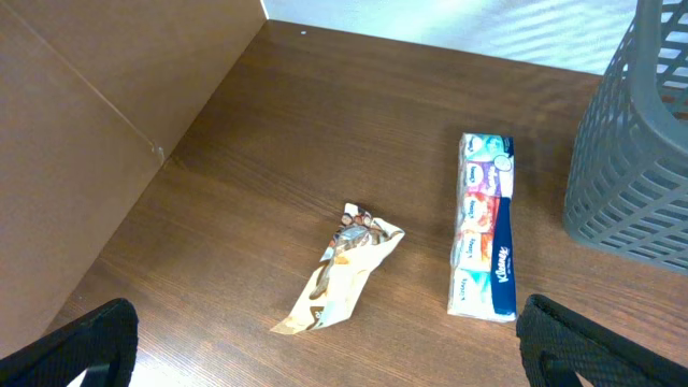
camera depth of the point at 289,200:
0.590 meters
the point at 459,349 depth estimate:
0.452 meters
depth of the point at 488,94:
0.635 meters
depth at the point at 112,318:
0.085 meters
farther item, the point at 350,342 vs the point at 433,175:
The point at 433,175
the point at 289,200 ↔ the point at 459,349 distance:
0.339 meters
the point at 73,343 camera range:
0.071 meters
